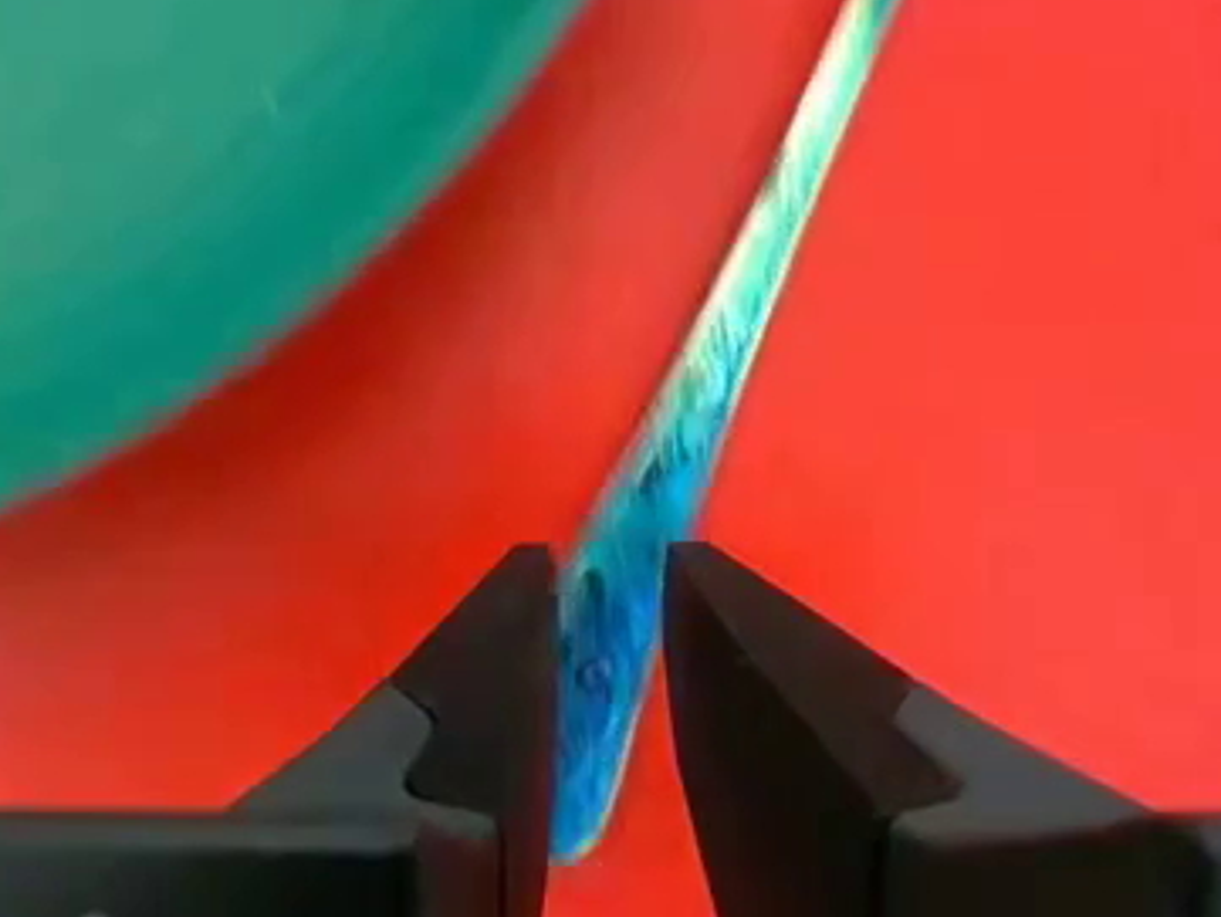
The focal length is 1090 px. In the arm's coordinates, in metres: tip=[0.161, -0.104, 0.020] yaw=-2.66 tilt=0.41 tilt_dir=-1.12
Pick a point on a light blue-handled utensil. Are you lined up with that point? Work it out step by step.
Light blue-handled utensil: at (769, 225)
Going straight down, the gripper lands at: (580, 555)
Gap right in the picture ≈ 0.024 m
Gap up in the picture ≈ 0.042 m
Picture right, in the arm's axes = (cos(yaw), sin(yaw)) = (cos(-2.66), sin(-2.66)) = (-0.886, -0.463)
Picture up, in the arm's axes = (-sin(yaw), cos(yaw)) = (0.463, -0.886)
Move = gap right * picture right + gap up * picture up = 0.024 * (-0.886, -0.463) + 0.042 * (0.463, -0.886) = (-0.002, -0.048) m
Target = tip + move = (0.161, -0.104) + (-0.002, -0.048) = (0.159, -0.152) m
Distance to move = sqrt((-0.002)^2 + (-0.048)^2) = 0.048 m
Lined up (within 0.02 m)? 0.048 >= 0.02, so no
